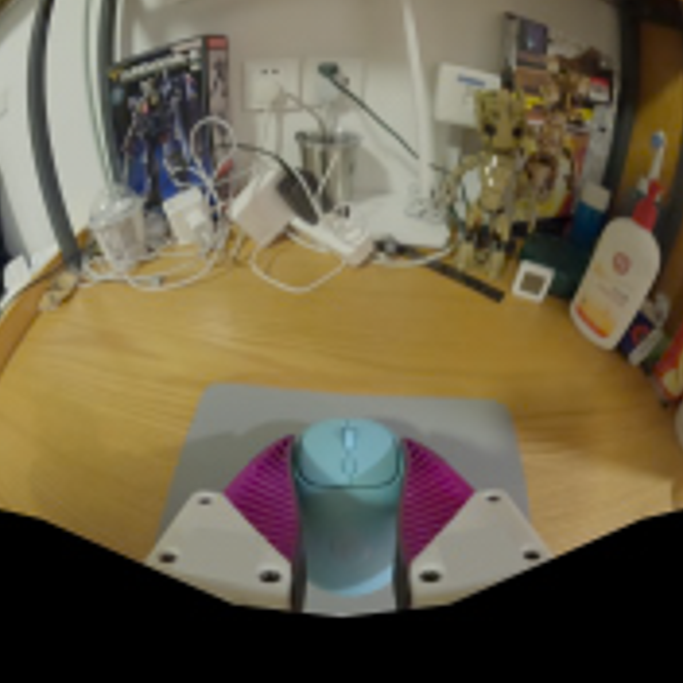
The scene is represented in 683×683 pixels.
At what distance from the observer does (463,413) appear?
0.870 feet

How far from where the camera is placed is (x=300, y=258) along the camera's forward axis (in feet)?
1.366

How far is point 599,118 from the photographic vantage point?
11.68 inches

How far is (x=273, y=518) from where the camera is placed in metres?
0.094

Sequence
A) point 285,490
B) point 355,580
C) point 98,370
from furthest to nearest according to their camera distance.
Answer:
point 98,370
point 355,580
point 285,490

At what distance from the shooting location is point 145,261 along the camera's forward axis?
41.4 cm

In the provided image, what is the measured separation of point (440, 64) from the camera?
0.347m

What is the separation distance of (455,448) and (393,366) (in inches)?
3.66

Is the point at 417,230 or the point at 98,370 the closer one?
the point at 98,370

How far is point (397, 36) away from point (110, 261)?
52.5cm

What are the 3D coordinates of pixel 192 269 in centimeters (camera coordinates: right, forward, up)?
(-19.2, 40.0, 8.9)

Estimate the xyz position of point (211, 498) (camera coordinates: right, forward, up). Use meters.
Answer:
(-0.043, 0.100, -0.054)

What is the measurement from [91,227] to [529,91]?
634 millimetres

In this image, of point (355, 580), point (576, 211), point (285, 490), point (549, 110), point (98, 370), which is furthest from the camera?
point (576, 211)

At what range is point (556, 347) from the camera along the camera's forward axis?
1.036 ft

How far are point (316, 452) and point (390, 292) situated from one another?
0.264 meters

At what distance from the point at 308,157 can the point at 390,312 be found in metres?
0.235

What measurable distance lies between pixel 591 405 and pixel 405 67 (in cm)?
49.2

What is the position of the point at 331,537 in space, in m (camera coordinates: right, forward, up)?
(-0.004, 0.131, -0.087)

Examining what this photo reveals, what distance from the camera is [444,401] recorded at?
274 mm

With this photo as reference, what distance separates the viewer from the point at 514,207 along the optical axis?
1.361 feet

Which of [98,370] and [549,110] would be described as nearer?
[98,370]

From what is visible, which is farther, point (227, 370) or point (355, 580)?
point (227, 370)
